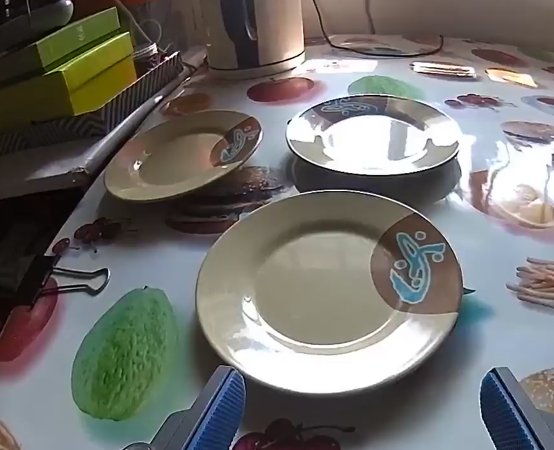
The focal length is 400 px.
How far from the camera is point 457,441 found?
5.53 inches

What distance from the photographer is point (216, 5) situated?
1.534 ft

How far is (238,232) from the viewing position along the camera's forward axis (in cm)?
25.4

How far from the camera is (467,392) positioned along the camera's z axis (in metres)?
0.157

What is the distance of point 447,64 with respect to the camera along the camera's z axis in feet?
1.667

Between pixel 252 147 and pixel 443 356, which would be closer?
pixel 443 356

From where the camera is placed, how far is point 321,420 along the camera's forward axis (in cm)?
16.3

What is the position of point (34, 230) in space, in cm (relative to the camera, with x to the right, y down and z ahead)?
(-50.3, -0.5, 69.8)

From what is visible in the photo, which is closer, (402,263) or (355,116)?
(402,263)

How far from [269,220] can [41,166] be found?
0.370 meters

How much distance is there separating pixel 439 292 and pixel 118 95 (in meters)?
0.461

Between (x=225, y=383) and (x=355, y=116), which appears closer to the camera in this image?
(x=225, y=383)

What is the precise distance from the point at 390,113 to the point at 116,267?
27.5cm

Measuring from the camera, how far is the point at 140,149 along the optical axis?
1.222 ft

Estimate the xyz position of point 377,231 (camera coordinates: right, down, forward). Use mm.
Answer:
(63, 4, 243)

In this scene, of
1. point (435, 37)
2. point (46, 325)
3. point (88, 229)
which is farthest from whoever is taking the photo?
point (435, 37)

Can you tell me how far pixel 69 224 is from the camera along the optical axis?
0.326m

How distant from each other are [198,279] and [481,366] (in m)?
0.162

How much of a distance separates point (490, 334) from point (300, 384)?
0.103 meters

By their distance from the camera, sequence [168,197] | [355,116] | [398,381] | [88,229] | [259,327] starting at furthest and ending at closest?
[355,116] → [88,229] → [168,197] → [259,327] → [398,381]

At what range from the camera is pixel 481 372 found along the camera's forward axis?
0.537ft

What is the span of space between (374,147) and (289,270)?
0.152 meters

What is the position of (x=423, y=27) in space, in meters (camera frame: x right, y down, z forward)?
(0.264, -0.398, 0.669)
